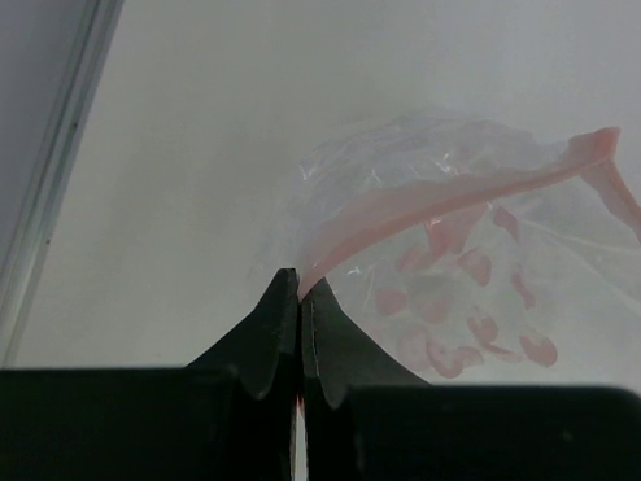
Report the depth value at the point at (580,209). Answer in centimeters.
39.1 centimetres.
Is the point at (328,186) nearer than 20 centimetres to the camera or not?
no
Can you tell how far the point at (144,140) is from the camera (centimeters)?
Looks like 46.2 centimetres.
